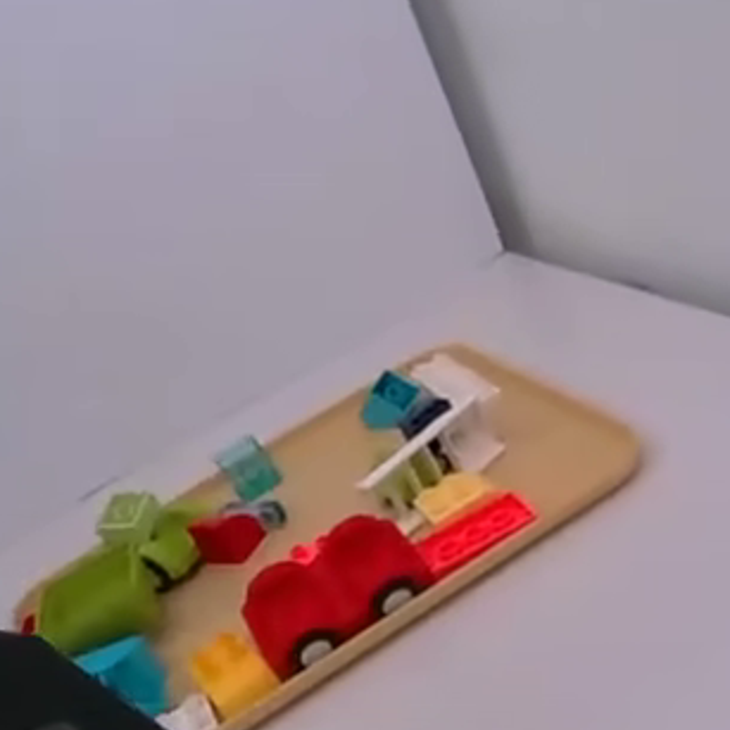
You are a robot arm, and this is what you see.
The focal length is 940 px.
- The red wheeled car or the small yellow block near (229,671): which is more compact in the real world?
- the small yellow block
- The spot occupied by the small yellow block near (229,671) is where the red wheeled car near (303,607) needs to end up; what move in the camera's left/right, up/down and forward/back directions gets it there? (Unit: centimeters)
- 3.7 cm to the left, 3.1 cm down, 1.0 cm back
